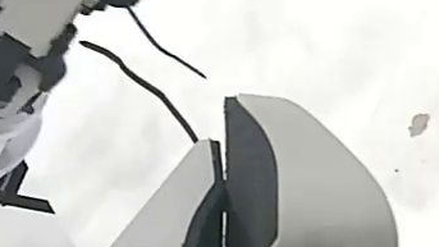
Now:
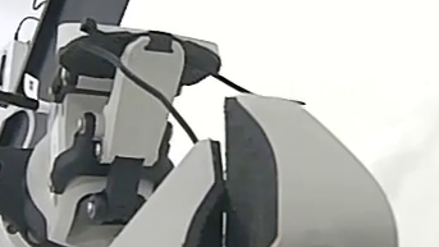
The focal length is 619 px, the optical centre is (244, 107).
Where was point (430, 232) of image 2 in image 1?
hidden
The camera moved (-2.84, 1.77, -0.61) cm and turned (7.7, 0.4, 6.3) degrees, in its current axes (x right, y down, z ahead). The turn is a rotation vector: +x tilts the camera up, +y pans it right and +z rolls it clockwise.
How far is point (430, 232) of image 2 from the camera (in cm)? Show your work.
In image 1: hidden, so can't triangulate
Estimated depth ~ 32.9 cm
